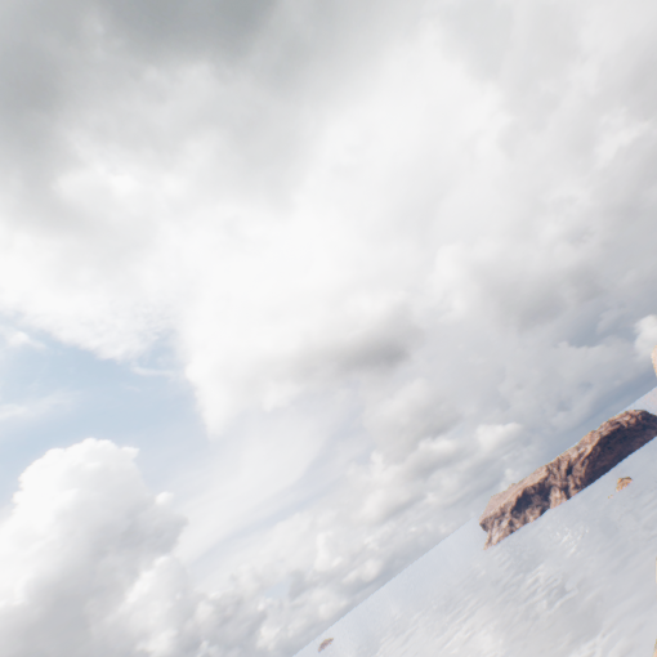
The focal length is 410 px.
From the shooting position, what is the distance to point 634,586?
217 feet

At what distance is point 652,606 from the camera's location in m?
57.6

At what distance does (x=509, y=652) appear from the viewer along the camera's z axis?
7780cm

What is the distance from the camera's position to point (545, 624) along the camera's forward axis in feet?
254

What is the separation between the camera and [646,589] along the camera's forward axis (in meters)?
62.9

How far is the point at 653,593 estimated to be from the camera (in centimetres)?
6039

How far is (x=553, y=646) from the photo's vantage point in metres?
67.9
